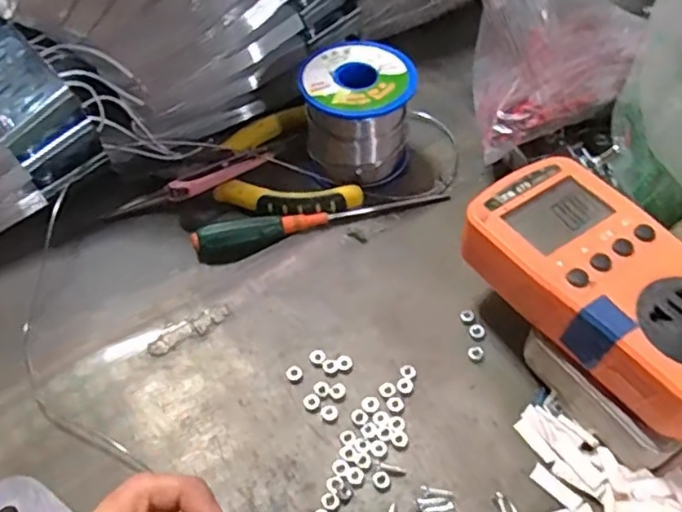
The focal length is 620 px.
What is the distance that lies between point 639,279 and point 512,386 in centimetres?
7.9

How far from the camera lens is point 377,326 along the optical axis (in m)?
0.318

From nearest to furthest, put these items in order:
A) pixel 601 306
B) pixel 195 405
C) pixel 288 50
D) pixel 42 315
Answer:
pixel 601 306 → pixel 195 405 → pixel 42 315 → pixel 288 50

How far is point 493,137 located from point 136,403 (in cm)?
22.0

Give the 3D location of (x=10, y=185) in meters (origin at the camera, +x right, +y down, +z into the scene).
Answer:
(-0.180, -0.038, 0.338)

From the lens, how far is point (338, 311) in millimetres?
325

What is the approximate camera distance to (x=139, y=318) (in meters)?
0.321

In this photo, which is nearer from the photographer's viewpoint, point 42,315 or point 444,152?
point 42,315

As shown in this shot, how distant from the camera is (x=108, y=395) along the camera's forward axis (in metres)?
0.295

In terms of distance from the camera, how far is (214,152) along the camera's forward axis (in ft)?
1.272

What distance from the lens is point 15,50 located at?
33.9 cm

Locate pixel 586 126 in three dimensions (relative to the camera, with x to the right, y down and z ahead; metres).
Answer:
(0.144, -0.076, 0.366)

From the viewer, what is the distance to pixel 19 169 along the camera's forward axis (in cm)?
33.3

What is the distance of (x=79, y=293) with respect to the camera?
0.335m

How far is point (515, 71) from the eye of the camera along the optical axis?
1.068 feet

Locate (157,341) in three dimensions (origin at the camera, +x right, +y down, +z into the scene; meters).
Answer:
(-0.091, 0.043, 0.310)

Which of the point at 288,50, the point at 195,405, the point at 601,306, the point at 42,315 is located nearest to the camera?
the point at 601,306

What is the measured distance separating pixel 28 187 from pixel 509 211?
0.854 ft

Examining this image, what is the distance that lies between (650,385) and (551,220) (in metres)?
0.081

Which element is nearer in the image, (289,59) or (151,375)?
(151,375)

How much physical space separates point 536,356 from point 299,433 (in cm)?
11.5

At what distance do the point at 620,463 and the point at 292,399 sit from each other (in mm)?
146

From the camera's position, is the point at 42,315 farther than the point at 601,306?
Yes
